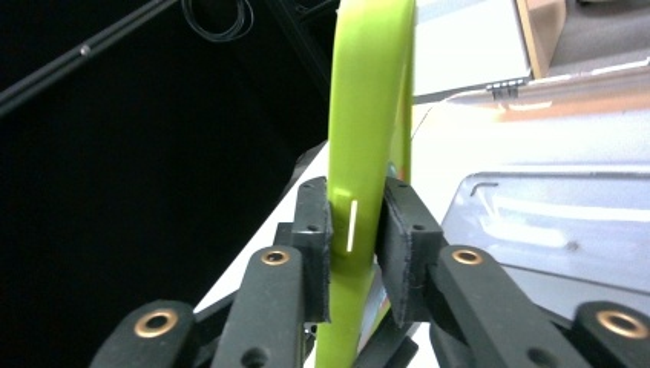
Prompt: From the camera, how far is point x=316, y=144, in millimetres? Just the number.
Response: 1722

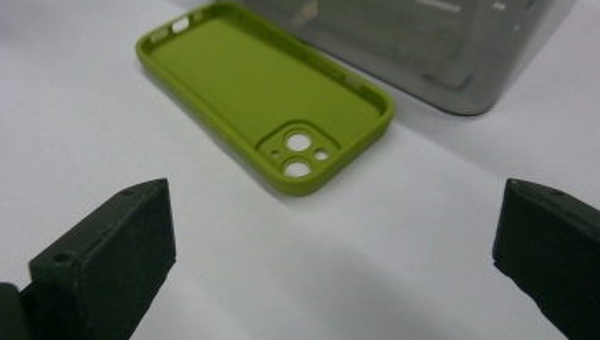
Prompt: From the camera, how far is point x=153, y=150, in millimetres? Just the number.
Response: 183

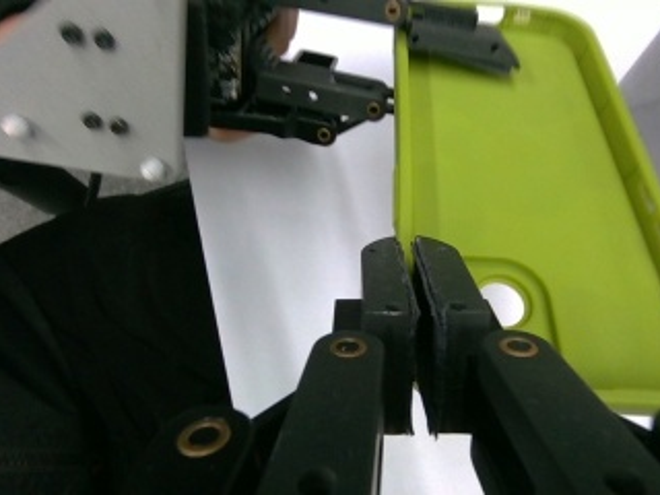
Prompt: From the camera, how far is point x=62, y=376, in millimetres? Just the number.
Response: 358

